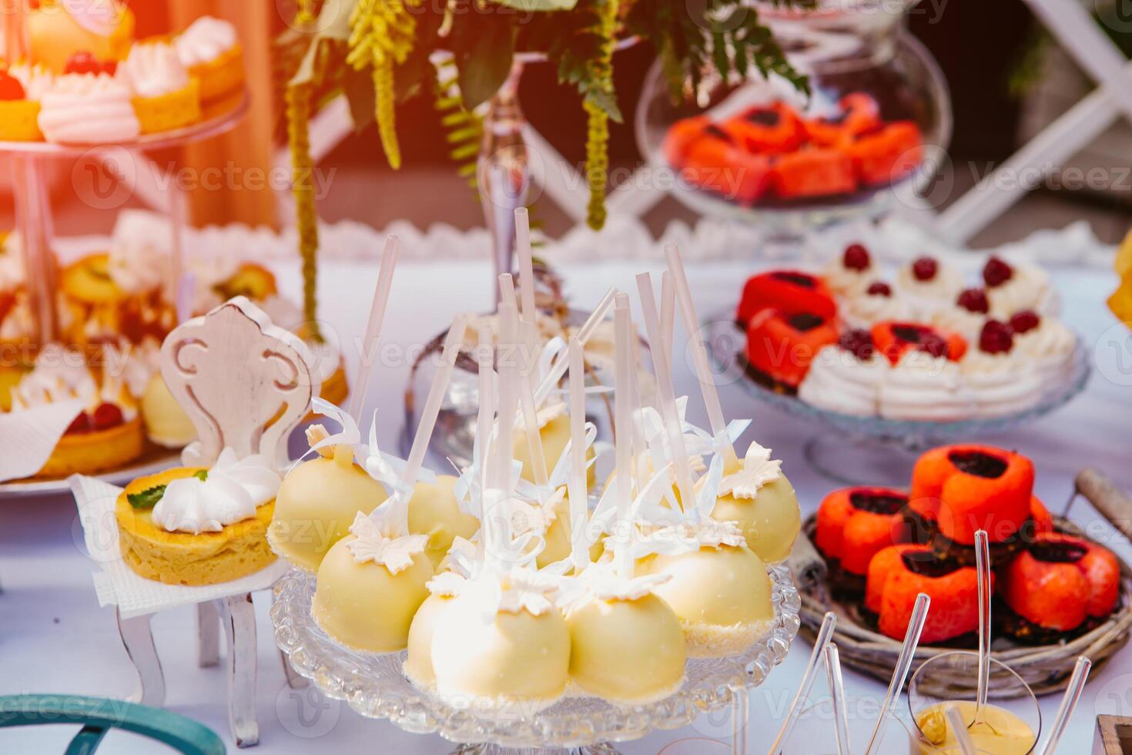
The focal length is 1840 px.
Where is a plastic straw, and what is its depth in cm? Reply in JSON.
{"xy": [624, 424], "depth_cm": 82.3}
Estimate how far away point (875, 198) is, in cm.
140.8
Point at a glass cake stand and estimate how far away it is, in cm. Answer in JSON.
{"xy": [876, 432], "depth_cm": 116.1}
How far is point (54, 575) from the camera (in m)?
1.07
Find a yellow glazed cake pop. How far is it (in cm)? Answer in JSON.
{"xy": [625, 639], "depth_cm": 79.1}
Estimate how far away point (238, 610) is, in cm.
91.6
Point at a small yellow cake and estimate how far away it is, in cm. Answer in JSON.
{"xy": [187, 545], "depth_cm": 90.8}
